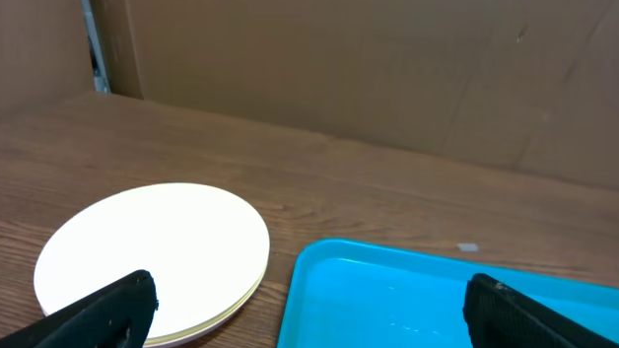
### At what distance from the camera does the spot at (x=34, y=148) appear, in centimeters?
approximately 43.7 centimetres

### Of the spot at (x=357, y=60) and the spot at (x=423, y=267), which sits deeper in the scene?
the spot at (x=357, y=60)

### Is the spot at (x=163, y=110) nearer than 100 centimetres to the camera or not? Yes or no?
yes

